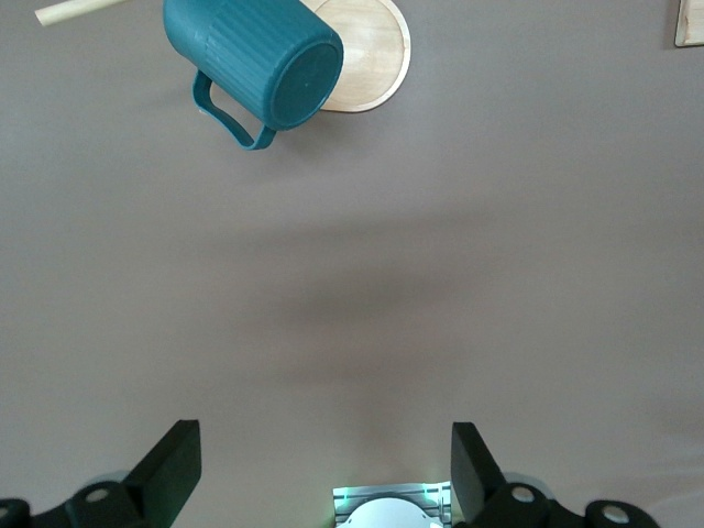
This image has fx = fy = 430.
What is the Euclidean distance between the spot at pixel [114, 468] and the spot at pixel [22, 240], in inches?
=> 15.3
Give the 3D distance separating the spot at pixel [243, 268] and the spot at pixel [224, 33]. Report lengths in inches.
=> 14.5
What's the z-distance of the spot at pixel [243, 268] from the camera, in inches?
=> 23.1
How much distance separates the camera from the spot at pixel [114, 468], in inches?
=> 27.3
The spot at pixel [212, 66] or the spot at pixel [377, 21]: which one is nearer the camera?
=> spot at pixel [212, 66]
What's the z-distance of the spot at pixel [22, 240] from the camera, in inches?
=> 22.7
